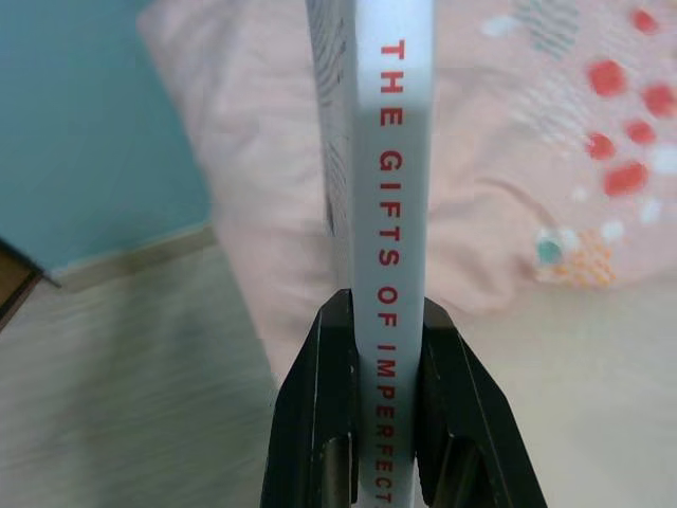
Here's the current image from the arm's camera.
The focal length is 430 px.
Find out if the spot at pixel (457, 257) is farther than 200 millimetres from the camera Yes
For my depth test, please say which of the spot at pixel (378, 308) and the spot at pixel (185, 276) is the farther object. spot at pixel (185, 276)
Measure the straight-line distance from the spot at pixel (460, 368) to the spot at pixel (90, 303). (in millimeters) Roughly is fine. 916
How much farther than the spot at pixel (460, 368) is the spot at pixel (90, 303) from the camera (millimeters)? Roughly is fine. 761
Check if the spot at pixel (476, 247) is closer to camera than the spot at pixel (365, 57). No
